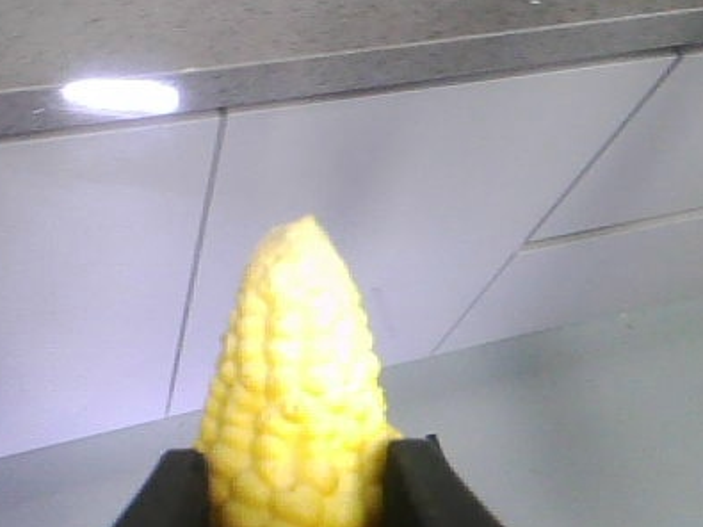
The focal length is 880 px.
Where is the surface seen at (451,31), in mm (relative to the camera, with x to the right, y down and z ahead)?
(68, -160, 611)

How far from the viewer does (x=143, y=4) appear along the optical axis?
1.804 ft

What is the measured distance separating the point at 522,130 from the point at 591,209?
0.25 m

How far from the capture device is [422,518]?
94mm

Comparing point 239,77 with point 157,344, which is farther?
point 157,344

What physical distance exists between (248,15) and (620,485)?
1054mm

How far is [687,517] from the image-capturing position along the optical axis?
1360 millimetres

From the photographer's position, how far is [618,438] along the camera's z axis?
1.40m

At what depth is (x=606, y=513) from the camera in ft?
4.38

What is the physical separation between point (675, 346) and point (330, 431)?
1.49 metres

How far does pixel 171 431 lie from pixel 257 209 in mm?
574

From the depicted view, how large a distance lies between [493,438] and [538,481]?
0.09m

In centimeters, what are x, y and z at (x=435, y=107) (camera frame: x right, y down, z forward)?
(6.5, -12.1, 68.7)

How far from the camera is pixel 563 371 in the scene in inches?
56.60

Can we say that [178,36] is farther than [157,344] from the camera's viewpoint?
No

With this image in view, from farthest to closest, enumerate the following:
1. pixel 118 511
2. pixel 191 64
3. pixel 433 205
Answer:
pixel 118 511 → pixel 433 205 → pixel 191 64

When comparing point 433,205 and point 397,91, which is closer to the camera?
point 397,91

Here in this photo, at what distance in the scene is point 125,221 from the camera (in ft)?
2.24

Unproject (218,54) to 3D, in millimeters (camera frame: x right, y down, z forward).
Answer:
(-84, -131, 548)

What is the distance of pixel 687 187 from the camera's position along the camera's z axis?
3.372 feet

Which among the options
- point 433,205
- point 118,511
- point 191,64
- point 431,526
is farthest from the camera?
point 118,511

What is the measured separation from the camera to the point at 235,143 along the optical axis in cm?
63.2

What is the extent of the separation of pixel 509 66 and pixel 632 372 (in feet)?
3.03
